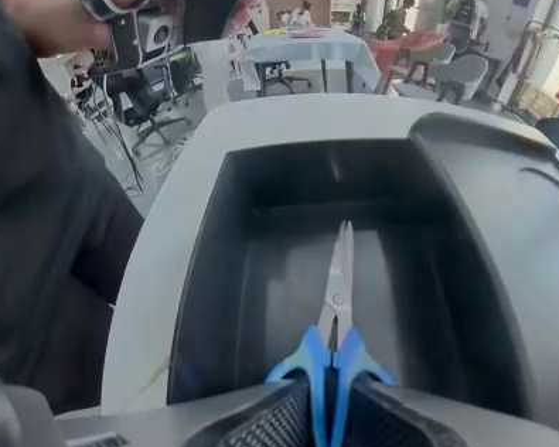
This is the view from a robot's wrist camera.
How far away from the viewer does the point at [317, 136] sit?
A) 26.5 centimetres
B) 13.7 centimetres
A)
Determine the additional camera distance of the point at [354, 95] over the point at [496, 202].
A) 7.9 centimetres
B) 27.6 centimetres
C) 4.3 centimetres
D) 14.8 centimetres
B)
Tell me how far into the scene the point at [529, 246] sits, measured from the camera.
A) 8.6 centimetres
B) 13.7 centimetres
C) 5.4 centimetres
D) 3.4 centimetres
C)
